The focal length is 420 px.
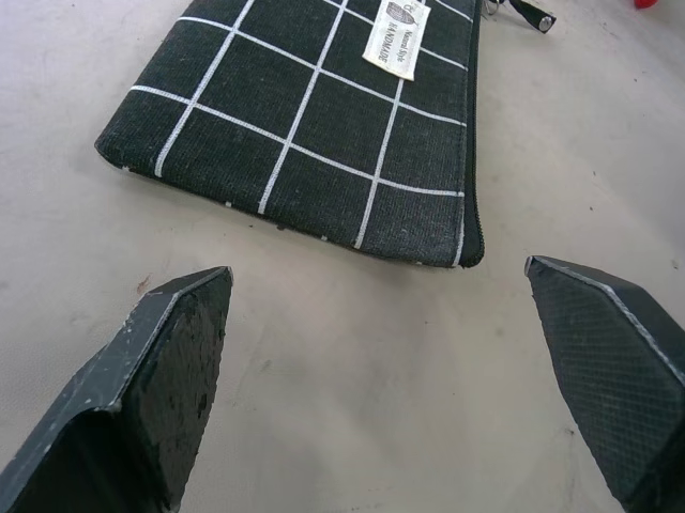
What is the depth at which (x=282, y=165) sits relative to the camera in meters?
0.13

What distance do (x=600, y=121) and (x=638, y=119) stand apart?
3.1 cm

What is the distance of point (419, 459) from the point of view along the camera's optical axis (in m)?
0.12

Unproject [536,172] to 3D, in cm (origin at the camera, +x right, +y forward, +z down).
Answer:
(8.3, 18.0, -3.7)

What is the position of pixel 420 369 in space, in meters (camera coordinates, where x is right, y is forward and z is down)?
(0.024, 0.130, 0.034)

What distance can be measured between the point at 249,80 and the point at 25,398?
11.1 centimetres

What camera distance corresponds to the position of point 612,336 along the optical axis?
0.224 feet

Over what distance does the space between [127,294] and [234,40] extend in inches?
3.71

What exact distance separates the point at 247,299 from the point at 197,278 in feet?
0.13

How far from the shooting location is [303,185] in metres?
0.14

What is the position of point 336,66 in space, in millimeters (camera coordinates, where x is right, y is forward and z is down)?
(-2, 160, -73)

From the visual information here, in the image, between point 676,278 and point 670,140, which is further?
point 670,140

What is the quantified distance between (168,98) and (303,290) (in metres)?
0.07

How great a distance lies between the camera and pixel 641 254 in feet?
0.59

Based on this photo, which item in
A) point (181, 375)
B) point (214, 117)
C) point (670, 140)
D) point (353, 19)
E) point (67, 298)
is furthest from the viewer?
point (670, 140)

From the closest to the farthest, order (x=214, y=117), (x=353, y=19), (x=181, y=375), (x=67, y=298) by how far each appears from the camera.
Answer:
1. (x=181, y=375)
2. (x=67, y=298)
3. (x=214, y=117)
4. (x=353, y=19)

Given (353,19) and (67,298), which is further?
(353,19)

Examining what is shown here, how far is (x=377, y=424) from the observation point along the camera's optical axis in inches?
4.69

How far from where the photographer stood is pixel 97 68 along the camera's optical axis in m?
0.14

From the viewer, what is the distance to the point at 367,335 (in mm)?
129

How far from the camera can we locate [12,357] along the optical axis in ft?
0.32

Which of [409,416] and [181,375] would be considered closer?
[181,375]

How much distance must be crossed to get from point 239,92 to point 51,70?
0.190ft
